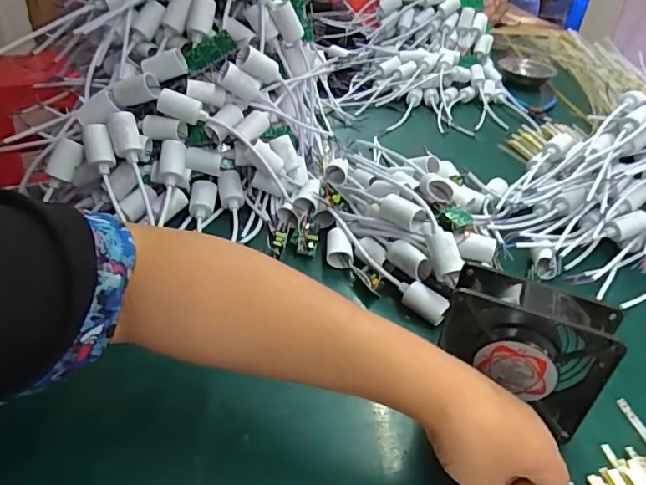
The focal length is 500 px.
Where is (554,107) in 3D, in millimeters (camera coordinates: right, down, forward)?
(495, -288, 1047)

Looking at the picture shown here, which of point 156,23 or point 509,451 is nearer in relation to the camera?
point 509,451

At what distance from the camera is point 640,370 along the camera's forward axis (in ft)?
1.510

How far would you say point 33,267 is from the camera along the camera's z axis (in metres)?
0.275

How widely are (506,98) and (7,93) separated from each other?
4.769ft

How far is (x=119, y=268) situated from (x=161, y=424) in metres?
0.152

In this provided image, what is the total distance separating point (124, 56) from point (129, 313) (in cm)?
42.5

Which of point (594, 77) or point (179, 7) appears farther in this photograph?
point (594, 77)

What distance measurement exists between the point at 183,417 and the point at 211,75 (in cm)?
39.4

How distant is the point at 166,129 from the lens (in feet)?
1.933

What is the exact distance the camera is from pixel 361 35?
1.142 meters

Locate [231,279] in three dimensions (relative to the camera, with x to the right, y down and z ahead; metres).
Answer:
(-0.059, 0.024, 0.325)

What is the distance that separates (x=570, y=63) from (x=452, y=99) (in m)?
0.531

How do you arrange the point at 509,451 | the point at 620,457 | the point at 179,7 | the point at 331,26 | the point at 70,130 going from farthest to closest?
the point at 331,26, the point at 179,7, the point at 70,130, the point at 620,457, the point at 509,451

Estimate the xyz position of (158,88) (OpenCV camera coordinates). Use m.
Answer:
(-0.185, -0.174, 0.574)

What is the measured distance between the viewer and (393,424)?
1.311 feet

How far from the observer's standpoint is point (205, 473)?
0.362m

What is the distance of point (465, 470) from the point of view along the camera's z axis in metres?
0.307

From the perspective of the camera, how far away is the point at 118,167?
56.4 centimetres

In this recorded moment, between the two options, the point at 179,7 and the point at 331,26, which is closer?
the point at 179,7

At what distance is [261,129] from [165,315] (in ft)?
1.127

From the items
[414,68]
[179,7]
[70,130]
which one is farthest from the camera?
[414,68]

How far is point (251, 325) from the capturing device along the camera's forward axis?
1.044ft
